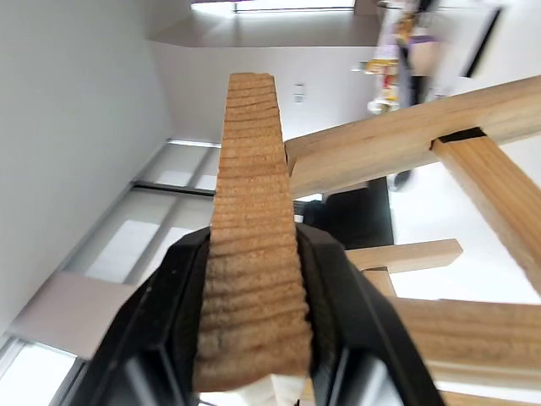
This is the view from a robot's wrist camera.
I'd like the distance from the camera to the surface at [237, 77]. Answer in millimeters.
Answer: 145 millimeters
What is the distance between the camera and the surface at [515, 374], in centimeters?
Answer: 8.2 centimeters
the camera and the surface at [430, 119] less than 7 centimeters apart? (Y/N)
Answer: N
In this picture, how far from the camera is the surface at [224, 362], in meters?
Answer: 0.065 meters
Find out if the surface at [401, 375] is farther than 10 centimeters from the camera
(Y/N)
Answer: N
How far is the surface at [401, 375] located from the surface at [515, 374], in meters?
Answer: 0.068 meters
